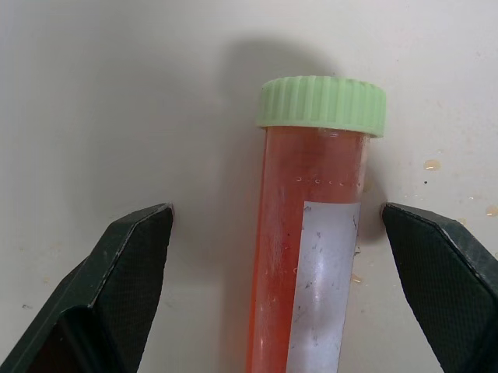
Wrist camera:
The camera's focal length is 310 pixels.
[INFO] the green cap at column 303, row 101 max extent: 3 cm
